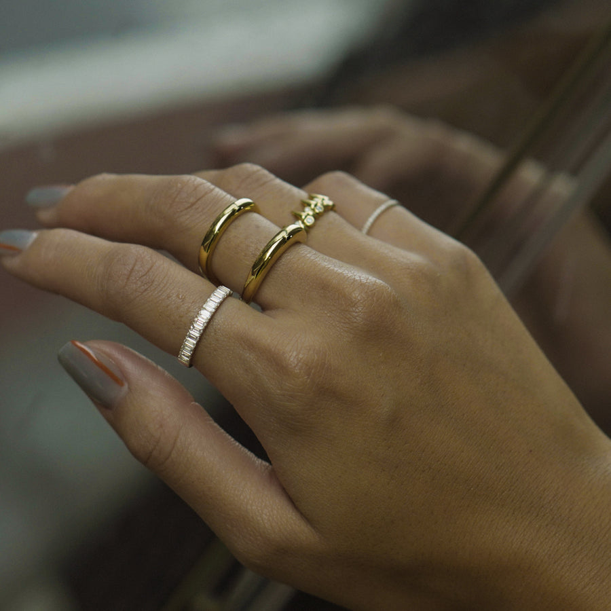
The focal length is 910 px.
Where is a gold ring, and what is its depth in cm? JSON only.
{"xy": [219, 231], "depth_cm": 19.6}
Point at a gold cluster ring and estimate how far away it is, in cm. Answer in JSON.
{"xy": [313, 210], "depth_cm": 20.8}
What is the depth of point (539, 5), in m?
0.29
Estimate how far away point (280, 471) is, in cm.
18.8
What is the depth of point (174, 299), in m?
0.19
